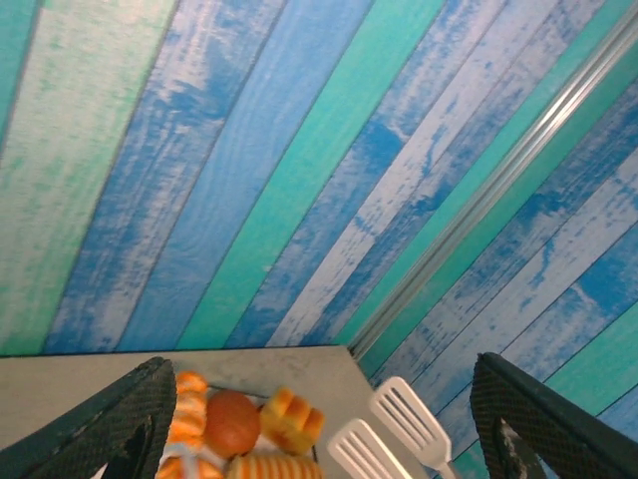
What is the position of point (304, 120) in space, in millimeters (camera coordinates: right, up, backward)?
(-21, 156, -508)

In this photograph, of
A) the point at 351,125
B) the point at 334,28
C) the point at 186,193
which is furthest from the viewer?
the point at 351,125

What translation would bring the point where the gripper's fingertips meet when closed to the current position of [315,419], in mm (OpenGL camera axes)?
(-9, -234, -482)

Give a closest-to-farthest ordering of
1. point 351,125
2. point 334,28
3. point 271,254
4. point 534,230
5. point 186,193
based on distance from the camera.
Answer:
point 334,28
point 186,193
point 351,125
point 271,254
point 534,230

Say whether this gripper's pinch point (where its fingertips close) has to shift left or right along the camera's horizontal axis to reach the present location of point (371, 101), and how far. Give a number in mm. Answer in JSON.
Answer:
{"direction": "right", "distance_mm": 70}

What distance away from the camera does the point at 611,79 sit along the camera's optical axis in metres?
0.67

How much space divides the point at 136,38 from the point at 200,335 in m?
0.47

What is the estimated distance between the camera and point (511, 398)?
75 mm

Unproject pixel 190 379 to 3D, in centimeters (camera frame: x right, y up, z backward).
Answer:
(-18.3, -19.6, -54.4)

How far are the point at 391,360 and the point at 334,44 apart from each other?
69.7 cm

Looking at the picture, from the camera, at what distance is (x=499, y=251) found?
0.77 meters

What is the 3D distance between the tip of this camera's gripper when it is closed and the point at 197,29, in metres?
0.40

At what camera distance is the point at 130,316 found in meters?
0.57

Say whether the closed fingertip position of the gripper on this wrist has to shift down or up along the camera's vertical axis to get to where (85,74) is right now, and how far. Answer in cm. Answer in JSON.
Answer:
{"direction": "up", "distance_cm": 18.9}

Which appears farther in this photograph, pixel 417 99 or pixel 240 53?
pixel 417 99

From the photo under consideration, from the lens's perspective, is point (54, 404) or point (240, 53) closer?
point (240, 53)

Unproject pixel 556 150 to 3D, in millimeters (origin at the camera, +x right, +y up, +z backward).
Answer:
(442, 168, -722)

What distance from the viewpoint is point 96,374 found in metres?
0.53

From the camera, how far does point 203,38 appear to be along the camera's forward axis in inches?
15.44

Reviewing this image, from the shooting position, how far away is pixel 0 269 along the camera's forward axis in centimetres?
43.6

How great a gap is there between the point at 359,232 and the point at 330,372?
31.6 cm

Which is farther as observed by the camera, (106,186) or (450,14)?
(450,14)

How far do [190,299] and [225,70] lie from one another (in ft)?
1.15

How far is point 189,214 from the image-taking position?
1.686 ft

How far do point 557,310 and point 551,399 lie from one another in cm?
72.0

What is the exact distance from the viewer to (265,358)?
29.28 inches

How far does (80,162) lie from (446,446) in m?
0.46
